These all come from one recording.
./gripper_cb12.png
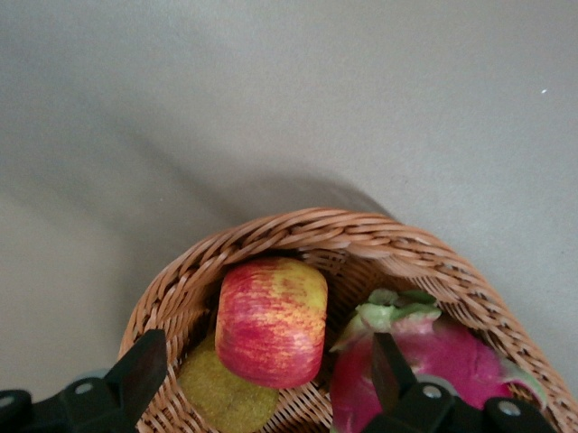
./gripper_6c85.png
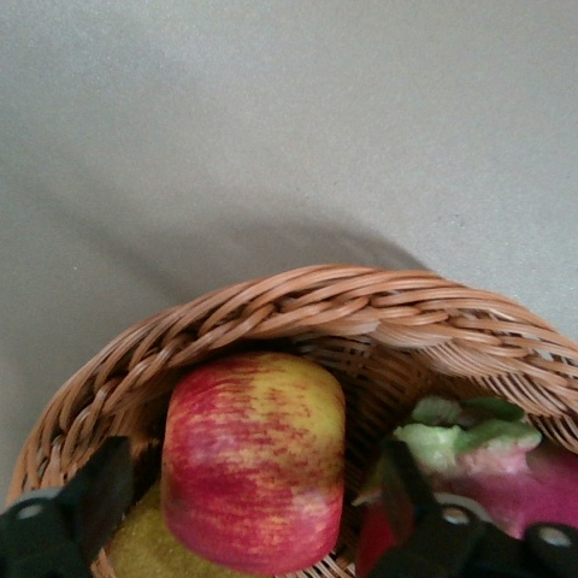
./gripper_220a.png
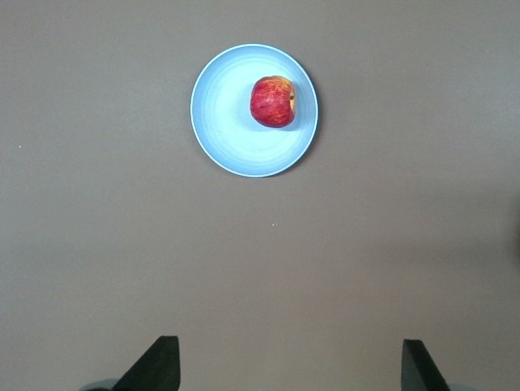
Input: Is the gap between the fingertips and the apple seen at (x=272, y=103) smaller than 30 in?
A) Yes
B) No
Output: A
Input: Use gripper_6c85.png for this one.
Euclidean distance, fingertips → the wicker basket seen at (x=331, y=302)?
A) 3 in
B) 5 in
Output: A
